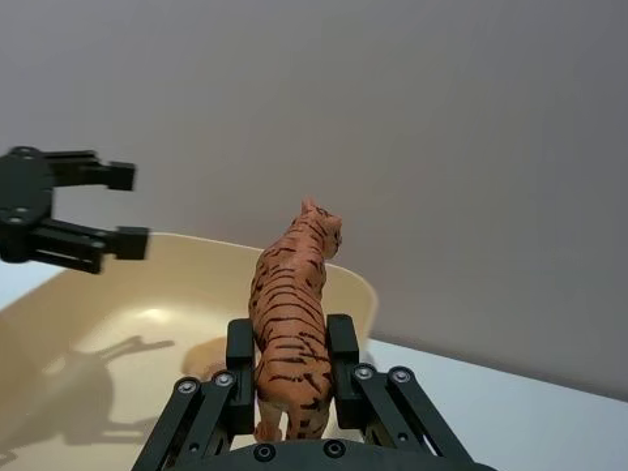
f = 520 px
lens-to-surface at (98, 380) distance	40 cm
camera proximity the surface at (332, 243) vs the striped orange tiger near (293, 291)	The striped orange tiger near (293, 291)
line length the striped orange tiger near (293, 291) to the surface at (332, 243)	3 cm
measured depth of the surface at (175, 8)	40 cm
